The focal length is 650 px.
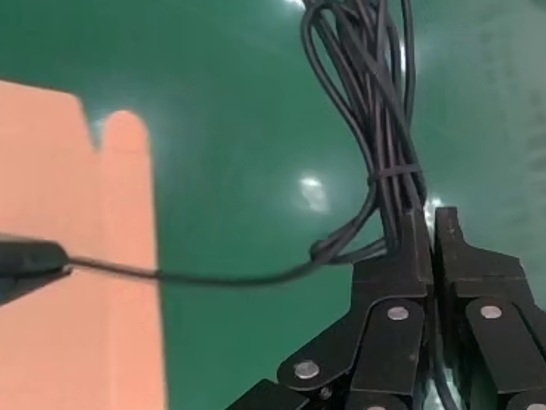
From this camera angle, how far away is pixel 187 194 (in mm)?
741

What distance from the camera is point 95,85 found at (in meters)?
0.699

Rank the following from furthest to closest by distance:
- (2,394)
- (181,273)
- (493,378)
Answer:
(181,273) > (2,394) > (493,378)

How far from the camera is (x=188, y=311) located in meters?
0.682

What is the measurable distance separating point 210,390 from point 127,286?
150 millimetres

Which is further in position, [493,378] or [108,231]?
[108,231]

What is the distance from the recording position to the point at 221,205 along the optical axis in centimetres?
77.6

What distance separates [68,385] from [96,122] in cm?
25.8

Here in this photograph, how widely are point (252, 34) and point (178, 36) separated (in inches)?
5.36

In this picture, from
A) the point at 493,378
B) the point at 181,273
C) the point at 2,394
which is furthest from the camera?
the point at 181,273

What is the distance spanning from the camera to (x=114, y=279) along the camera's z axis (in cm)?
60.7

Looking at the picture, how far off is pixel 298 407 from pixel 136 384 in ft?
1.761

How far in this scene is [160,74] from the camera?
0.764 meters

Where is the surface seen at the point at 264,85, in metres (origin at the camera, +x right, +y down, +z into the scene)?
(-0.008, -0.161, 0.892)

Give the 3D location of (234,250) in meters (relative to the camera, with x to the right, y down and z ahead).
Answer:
(-0.042, 0.054, 0.774)

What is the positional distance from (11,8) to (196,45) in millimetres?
220

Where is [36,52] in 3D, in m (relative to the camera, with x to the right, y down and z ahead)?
(-0.219, -0.144, 0.663)

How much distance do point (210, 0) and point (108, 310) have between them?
44.7cm

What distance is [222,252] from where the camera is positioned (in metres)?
0.761

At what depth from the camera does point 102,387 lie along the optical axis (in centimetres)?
57.6

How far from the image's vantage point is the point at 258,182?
0.836m

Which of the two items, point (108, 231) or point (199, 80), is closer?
point (108, 231)

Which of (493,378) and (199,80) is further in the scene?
(199,80)
